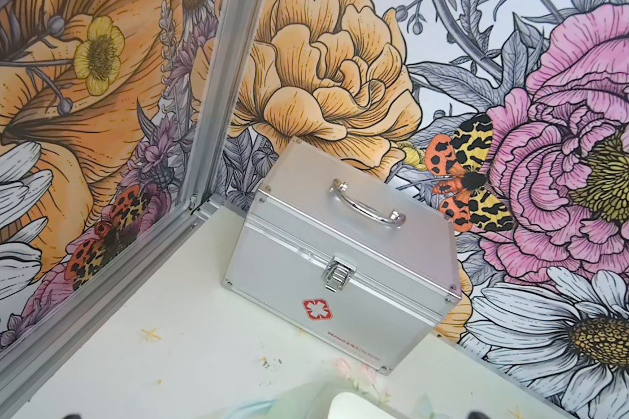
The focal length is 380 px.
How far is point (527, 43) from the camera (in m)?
0.412
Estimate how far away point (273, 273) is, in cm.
47.7
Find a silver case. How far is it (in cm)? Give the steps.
Pixel: (303, 231)
Opposite edges: (251, 206), (448, 312)
Apparent size = sqrt((448 - 251)**2 + (312 - 206)**2) = 224 px
Physical size ~ 24.7 cm
Depth = focal length * physical size / apparent size = 380 * 24.7 / 224 = 41.9 cm
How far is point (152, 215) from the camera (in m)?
0.597
